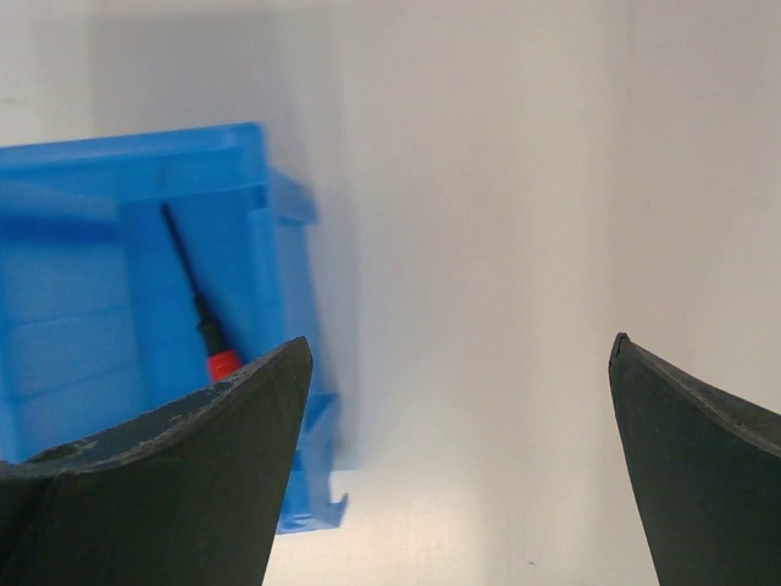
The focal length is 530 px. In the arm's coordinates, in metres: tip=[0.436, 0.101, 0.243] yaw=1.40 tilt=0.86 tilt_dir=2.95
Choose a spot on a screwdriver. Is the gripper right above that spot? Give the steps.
Screwdriver: pixel (209, 326)
Where the gripper would land: (452, 305)
Error right in the image ≈ -0.169 m
Error up in the image ≈ -0.015 m
Image right, in the arm's axes = (cos(yaw), sin(yaw)) = (cos(1.40), sin(1.40)) = (0.170, 0.985)
Image up, in the arm's axes = (-sin(yaw), cos(yaw)) = (-0.985, 0.170)
Move = error right · image right + error up · image up = -0.169 · (0.170, 0.985) + (-0.015) · (-0.985, 0.170) = (-0.014, -0.169) m
Target = tip + move = (0.436, 0.101) + (-0.014, -0.169) = (0.422, -0.068) m
Length of the move = √((-0.014)² + (-0.169)²) = 0.170 m
Lined up (within 0.02 m)? 0.170 ≥ 0.02, so no
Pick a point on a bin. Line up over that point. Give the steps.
Bin: pixel (53, 342)
Where the gripper would land: (452, 305)
Error right in the image ≈ -0.225 m
Error up in the image ≈ -0.017 m
Image right, in the arm's axes = (cos(yaw), sin(yaw)) = (cos(1.40), sin(1.40)) = (0.170, 0.985)
Image up, in the arm's axes = (-sin(yaw), cos(yaw)) = (-0.985, 0.170)
Move = error right · image right + error up · image up = -0.225 · (0.170, 0.985) + (-0.017) · (-0.985, 0.170) = (-0.022, -0.225) m
Target = tip + move = (0.436, 0.101) + (-0.022, -0.225) = (0.414, -0.124) m
Length of the move = √((-0.022)² + (-0.225)²) = 0.226 m
Lined up to begin with (within 0.02 m)? 0.226 ≥ 0.02, so no
